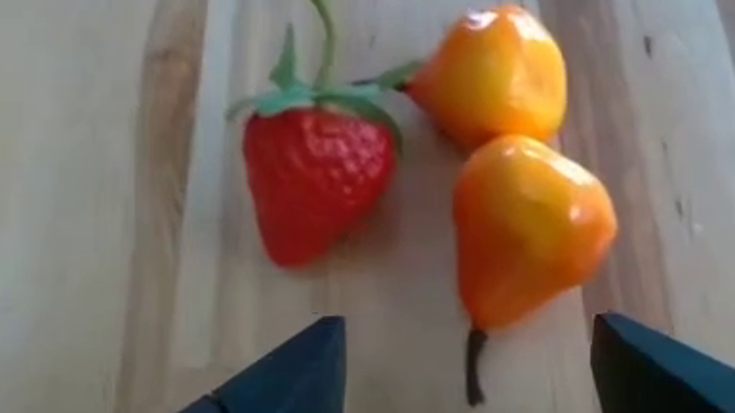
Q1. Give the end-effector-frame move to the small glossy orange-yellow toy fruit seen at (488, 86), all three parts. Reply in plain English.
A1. The arm brings its fingertips to the small glossy orange-yellow toy fruit seen at (488, 86) by translating the gripper 0.1 in right, 1.5 in up and 1.1 in forward.

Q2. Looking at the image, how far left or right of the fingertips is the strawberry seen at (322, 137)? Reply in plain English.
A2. Compared with the fingertips, the strawberry seen at (322, 137) sits off to the side by 1.1 in left.

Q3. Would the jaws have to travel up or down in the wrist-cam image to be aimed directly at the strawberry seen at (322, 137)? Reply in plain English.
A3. For pointing at the strawberry seen at (322, 137), the required shift in the wrist image is up.

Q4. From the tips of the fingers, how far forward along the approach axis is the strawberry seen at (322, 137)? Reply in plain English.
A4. The approach-axis offset between the TCP and the strawberry seen at (322, 137) is 0.7 in.

